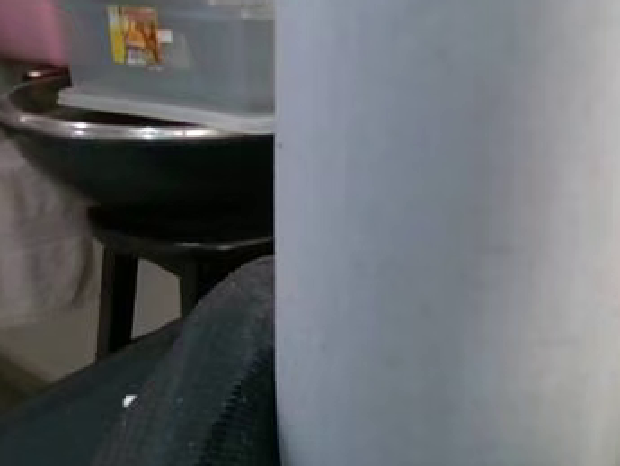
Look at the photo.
Please estimate how far pixel <33, 197> lies from pixel <119, 42>. Give it in centimeters.
33.7

Work out how far pixel <274, 340> is from the camera's viewpoint. Give it in centimeters.
7.0

Please compute the straight-line distance between pixel <295, 430> and pixel <274, 340>. Give it in centimeters.
0.9

